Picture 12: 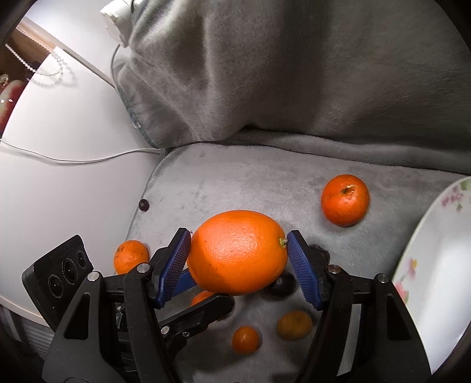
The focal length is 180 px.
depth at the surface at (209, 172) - 0.26 m
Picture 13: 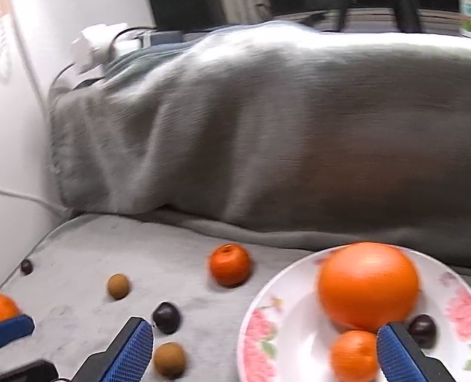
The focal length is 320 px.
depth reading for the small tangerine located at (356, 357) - 0.17 m
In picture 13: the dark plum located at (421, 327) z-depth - 0.18 m
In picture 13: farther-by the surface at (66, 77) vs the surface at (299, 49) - 0.26 m
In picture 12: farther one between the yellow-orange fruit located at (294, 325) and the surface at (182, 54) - The surface at (182, 54)
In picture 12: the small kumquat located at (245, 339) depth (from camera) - 0.11 m
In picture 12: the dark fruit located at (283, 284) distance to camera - 0.13 m
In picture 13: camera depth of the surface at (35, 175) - 0.47 m
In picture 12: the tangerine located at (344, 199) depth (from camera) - 0.11 m
